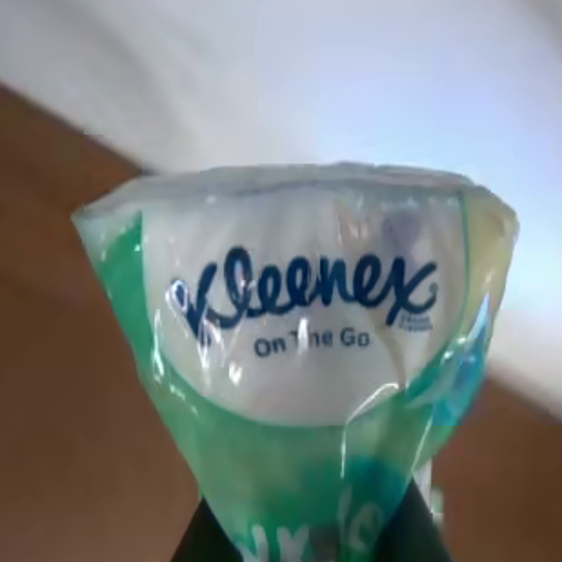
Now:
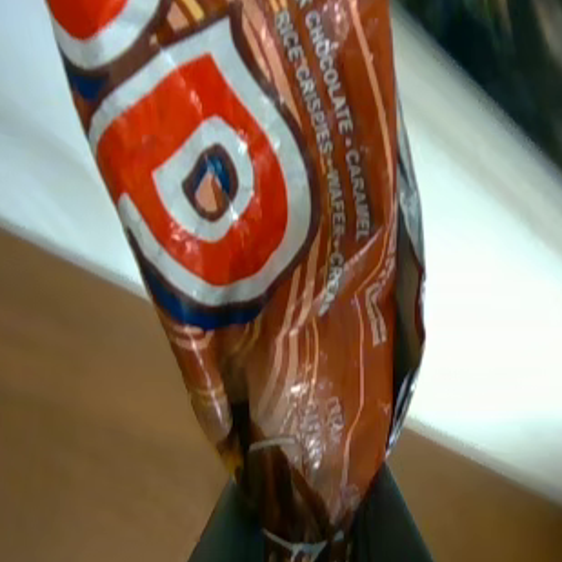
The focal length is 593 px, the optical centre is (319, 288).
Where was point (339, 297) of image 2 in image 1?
moved
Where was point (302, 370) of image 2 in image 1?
moved
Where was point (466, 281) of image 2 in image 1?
out of view
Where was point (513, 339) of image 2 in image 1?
out of view
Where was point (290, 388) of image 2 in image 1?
moved
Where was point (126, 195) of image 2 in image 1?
moved
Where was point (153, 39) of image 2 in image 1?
moved
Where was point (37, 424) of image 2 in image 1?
[74, 327]
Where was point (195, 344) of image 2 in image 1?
moved
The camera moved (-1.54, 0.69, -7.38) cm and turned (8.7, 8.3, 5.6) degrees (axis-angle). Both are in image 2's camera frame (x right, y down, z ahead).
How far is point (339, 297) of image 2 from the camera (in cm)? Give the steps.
Match in image 1: it moved, so can't triangulate
Depth ~ 7.1 cm
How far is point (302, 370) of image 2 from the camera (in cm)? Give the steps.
Match in image 1: it moved, so can't triangulate
Depth ~ 6.9 cm
